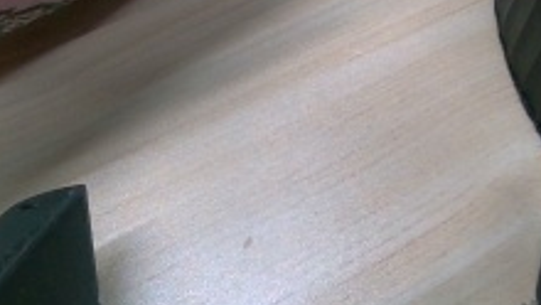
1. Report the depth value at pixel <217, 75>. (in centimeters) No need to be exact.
13
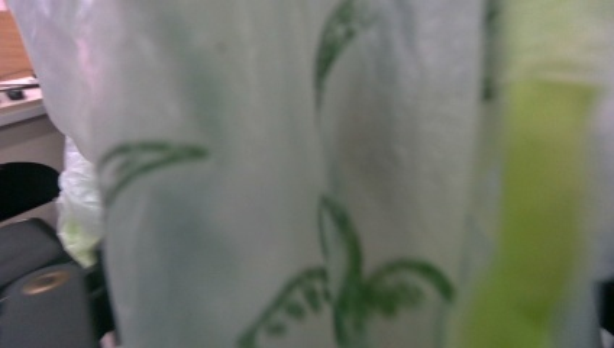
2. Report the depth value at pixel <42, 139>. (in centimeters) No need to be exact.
140
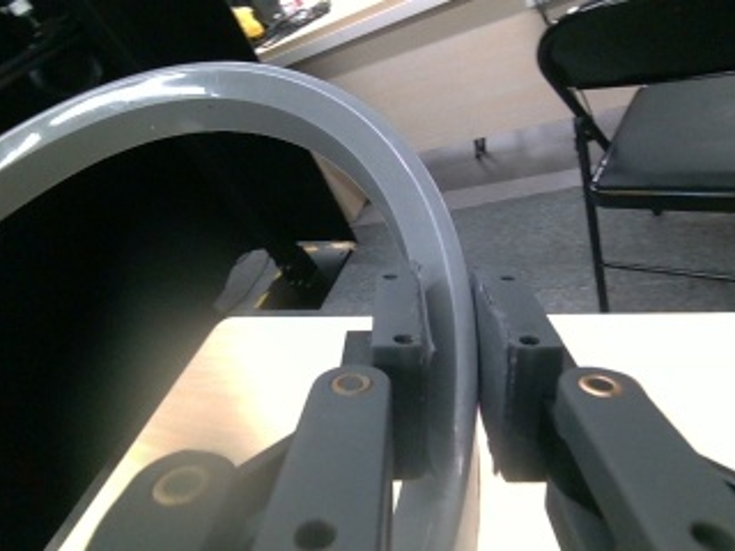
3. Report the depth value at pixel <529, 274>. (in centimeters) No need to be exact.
140
